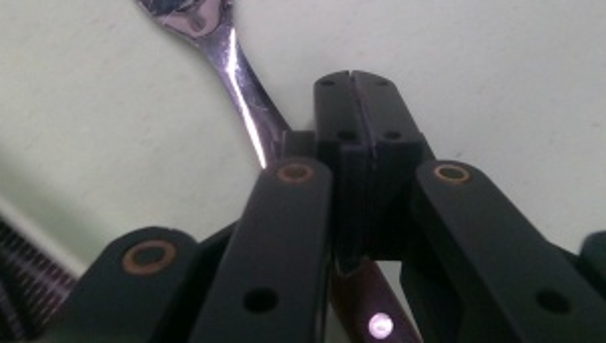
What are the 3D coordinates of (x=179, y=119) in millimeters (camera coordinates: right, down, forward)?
(-30, -13, 106)

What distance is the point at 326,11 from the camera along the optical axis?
111 millimetres

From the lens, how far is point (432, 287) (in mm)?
78

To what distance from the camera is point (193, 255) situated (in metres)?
0.07

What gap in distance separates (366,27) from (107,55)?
0.07m

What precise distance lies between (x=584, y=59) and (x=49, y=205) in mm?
145

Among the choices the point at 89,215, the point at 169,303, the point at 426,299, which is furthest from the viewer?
the point at 89,215

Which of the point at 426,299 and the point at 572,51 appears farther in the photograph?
the point at 572,51

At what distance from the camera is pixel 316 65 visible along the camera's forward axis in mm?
110

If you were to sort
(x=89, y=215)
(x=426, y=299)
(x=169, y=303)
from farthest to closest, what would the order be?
1. (x=89, y=215)
2. (x=426, y=299)
3. (x=169, y=303)

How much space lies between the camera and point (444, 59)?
11.4 centimetres

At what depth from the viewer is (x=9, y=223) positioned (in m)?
0.09

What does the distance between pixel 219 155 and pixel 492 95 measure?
0.07m

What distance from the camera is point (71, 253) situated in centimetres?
9.8

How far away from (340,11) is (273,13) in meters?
0.02

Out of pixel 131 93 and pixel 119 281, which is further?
pixel 131 93

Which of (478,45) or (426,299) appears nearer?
(426,299)

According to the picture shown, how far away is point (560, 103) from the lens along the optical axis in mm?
119

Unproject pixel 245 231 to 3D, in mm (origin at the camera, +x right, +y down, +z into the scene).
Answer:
(-9, 9, 66)

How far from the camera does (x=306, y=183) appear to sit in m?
0.08

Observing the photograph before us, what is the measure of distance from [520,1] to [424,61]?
3.4 centimetres

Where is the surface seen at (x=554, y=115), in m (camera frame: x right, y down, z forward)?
(0.071, -0.016, 0.118)

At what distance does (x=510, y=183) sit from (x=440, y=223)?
0.06m
